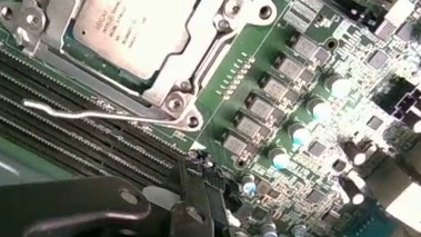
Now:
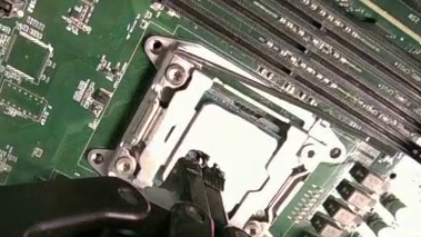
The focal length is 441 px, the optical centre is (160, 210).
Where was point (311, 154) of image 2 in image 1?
[236, 9]
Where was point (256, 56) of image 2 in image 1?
out of view
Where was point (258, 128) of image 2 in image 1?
out of view
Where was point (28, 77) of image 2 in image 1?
out of view
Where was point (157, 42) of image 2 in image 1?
out of view
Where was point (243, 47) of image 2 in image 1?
out of view
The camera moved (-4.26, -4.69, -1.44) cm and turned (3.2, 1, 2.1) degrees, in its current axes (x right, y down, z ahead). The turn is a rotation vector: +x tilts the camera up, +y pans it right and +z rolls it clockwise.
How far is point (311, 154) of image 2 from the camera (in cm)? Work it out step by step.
In image 1: (236, 9)
Lens distortion: small
With the camera's turn undone = (236, 9) rotated by (-3.2, -1, -2.1) degrees = (220, 36)
Shift in y = 36 - 154 = -118 px
Pixels from centre = 36 - 210 = -174 px
Depth = (focal length * move down - pixels from centre * move ahead) / shift = (441 * (-4.69) - (-174) * (-1.44)) / (-118) = (-2068.29 - 250.56) / (-118) = -2318.85 / (-118) = 19.7 cm
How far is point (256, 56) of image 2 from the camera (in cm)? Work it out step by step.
In image 1: out of view, so can't triangulate
Estimated depth ~ 18.1 cm
